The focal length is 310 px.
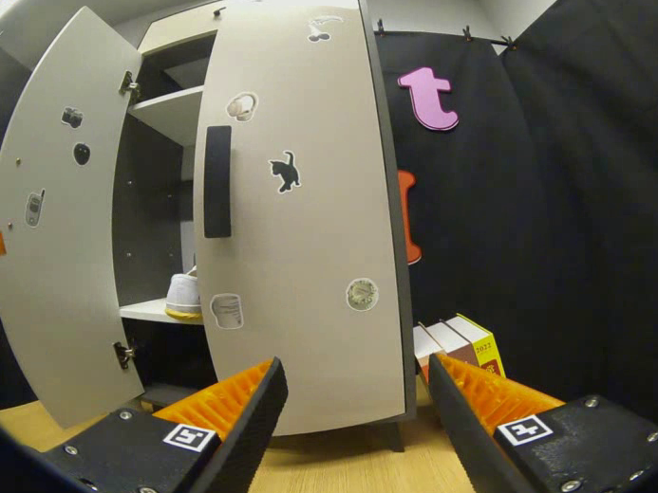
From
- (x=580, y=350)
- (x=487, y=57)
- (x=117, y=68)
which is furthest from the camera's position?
(x=487, y=57)

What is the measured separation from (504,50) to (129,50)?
1.356 m

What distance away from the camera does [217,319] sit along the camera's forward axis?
412mm

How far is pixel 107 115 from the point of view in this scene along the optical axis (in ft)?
1.365

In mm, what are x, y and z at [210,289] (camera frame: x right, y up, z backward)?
(-171, -73, -412)

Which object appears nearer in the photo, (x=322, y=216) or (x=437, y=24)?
(x=322, y=216)

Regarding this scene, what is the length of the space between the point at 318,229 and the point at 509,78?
1.087 meters

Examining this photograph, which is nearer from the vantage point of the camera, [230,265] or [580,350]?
[230,265]

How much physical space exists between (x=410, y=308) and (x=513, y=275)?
1.939ft

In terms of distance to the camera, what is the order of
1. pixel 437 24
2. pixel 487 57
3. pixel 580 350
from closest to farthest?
pixel 580 350, pixel 487 57, pixel 437 24

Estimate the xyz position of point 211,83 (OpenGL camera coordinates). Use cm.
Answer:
(-21.1, 31.1, -42.6)

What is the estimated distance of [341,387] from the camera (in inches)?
16.33

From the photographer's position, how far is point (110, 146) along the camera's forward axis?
17.57 inches

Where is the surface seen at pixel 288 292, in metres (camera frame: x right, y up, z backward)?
(-0.057, -0.073, -0.414)

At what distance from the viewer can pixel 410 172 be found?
33.62 inches

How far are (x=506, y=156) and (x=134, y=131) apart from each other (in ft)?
3.468

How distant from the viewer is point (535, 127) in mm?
785

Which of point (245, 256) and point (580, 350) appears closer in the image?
point (245, 256)

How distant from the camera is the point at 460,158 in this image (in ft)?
2.758

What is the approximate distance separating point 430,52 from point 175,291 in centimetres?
118.6

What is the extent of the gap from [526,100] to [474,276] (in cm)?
75.0

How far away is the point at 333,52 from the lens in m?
0.425

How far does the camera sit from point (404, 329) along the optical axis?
16.30 inches
